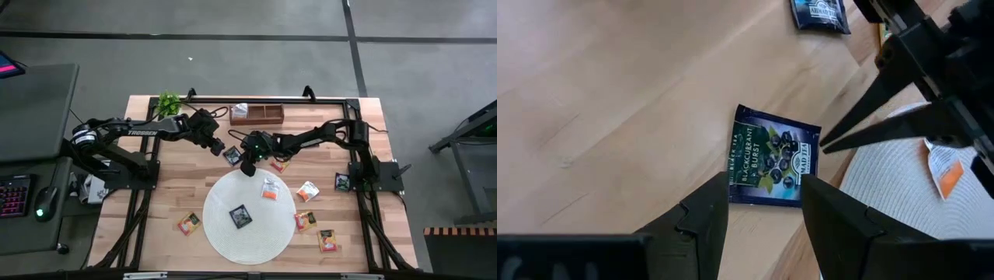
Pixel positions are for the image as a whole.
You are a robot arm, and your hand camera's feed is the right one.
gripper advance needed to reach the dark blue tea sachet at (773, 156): 6.8 centimetres
